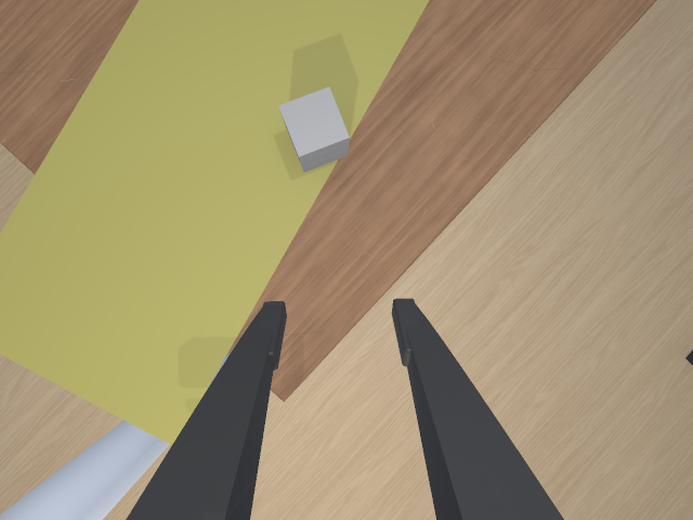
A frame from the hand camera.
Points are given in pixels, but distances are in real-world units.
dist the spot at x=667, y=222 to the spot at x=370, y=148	120.7 centimeters
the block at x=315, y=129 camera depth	27.0 centimeters
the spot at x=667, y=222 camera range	98.8 centimeters
